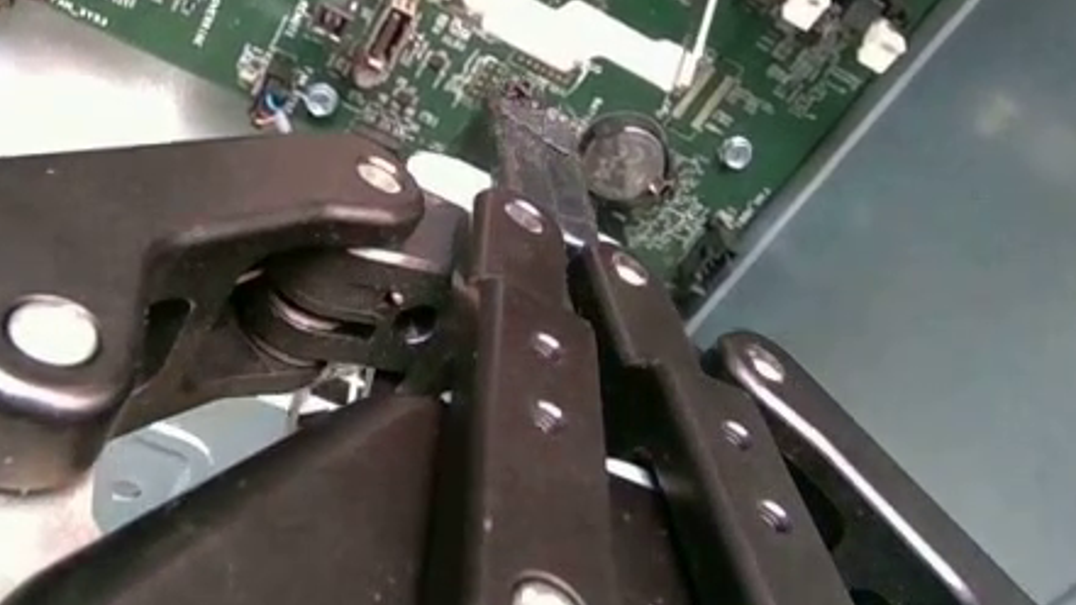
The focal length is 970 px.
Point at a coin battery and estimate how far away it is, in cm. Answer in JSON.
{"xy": [633, 157], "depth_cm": 23.0}
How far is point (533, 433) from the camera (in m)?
0.081
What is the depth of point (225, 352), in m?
0.107
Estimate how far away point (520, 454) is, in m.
0.078
